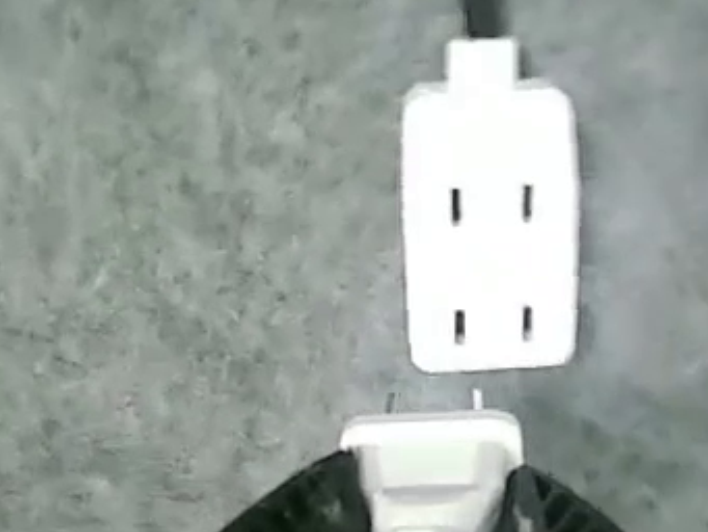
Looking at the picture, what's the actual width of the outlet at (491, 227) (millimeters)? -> Maybe 28mm.
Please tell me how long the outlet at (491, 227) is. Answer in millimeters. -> It measures roughly 53mm.
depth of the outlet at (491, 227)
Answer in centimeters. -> It's about 15.1cm away.
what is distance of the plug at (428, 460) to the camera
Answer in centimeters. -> That's 13.1cm.
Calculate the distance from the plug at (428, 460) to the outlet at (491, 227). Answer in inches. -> Roughly 1.6in.
